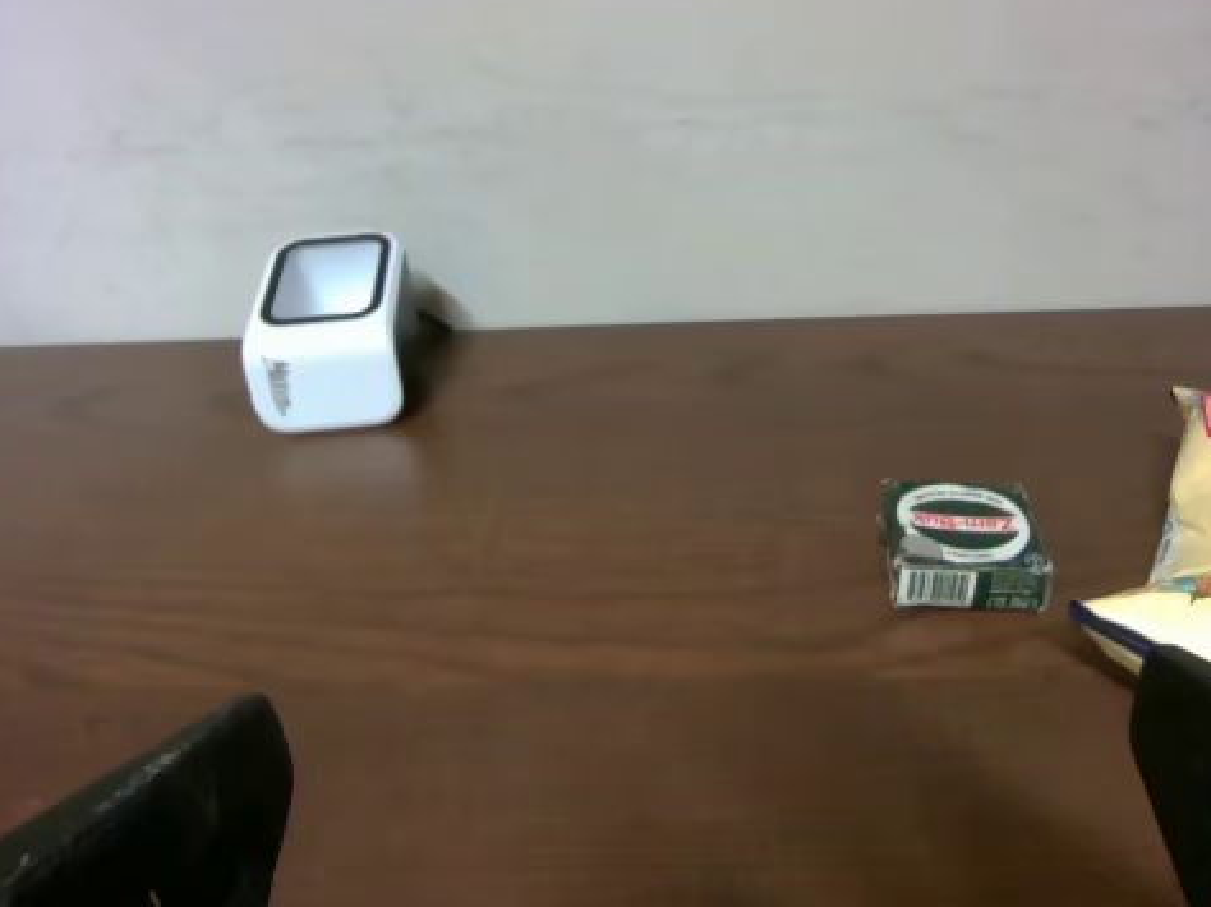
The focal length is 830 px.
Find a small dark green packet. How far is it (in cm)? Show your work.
Position in the image: (967, 560)
Opposite edges: (881, 543), (1042, 548)
Apparent span = √((1042 − 881)² + (548 − 543)²) = 161 px
Actual span ≈ 6.5 cm
Distance from the camera = focal length × actual span / apparent span = 830 × 6.5 / 161 = 33.5 cm
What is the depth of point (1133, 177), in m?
0.54
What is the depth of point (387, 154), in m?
0.55
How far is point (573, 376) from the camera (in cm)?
55.0
